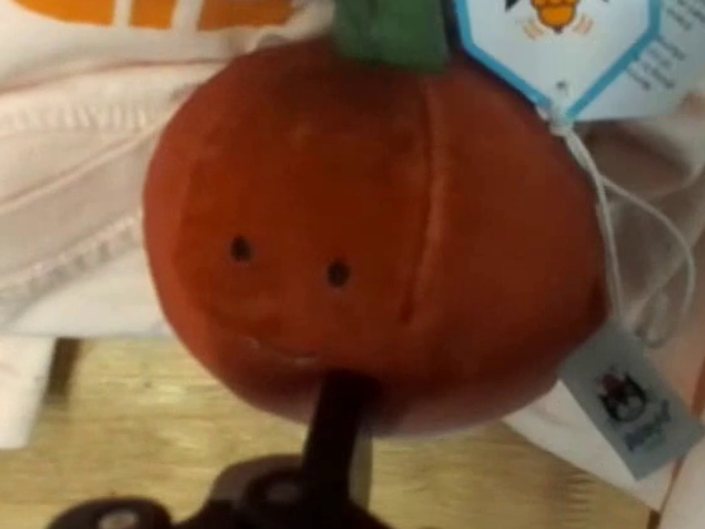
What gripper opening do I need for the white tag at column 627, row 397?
0.015 m
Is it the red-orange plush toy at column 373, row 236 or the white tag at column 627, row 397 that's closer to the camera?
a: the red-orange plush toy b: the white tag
a
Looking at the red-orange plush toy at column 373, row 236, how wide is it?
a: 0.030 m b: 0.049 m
b
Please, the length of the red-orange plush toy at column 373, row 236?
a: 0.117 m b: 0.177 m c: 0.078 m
c
